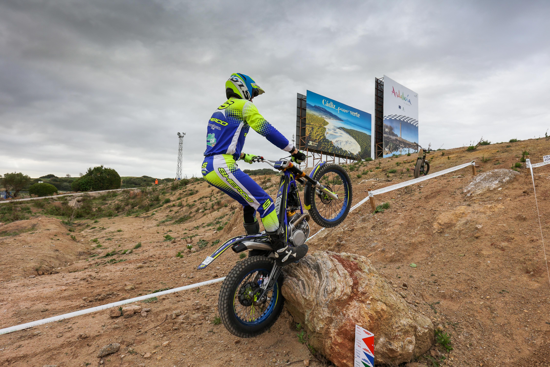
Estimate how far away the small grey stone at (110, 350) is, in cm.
315.4
